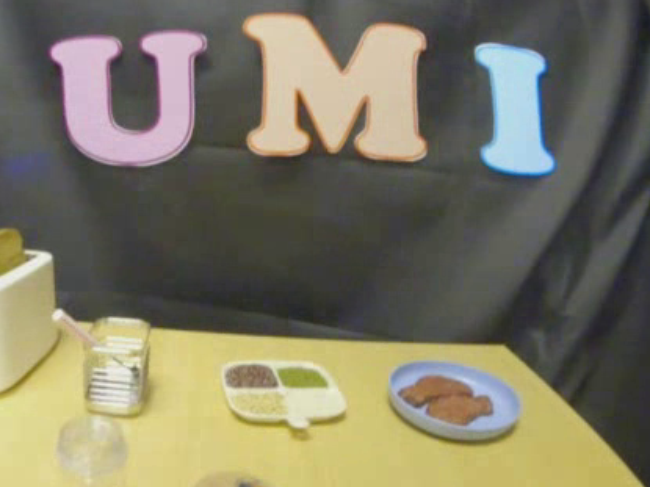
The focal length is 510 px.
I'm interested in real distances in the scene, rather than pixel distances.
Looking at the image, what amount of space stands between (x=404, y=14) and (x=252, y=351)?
0.80 metres

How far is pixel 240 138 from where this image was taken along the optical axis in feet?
3.06

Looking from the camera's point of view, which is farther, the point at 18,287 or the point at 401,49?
the point at 401,49

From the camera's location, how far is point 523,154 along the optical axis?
1032 mm

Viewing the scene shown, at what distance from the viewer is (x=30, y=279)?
56.4 cm

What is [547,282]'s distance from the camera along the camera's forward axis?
1.07 m

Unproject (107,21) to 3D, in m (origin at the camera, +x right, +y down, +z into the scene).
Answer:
(-0.376, -0.517, 0.861)

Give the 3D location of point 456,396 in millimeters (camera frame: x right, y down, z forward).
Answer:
(199, 231, 681)

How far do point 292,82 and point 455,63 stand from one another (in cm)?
35.1

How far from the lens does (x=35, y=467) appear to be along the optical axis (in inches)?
15.71

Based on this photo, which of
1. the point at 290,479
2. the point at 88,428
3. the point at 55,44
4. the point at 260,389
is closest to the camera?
the point at 88,428

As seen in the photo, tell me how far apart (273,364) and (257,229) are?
0.34m

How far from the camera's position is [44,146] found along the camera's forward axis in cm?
87.2

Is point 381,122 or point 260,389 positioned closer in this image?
point 260,389

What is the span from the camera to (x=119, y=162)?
90.3 cm

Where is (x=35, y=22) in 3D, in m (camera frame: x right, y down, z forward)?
(-0.525, -0.540, 0.833)

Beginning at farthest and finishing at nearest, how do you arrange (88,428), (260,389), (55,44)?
(55,44)
(260,389)
(88,428)

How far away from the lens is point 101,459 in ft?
0.77

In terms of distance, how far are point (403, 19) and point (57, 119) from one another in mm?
733

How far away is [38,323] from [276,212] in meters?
0.50

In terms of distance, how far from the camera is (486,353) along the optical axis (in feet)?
2.93

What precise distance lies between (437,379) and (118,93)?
79.3 cm

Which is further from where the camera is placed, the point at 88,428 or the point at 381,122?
the point at 381,122
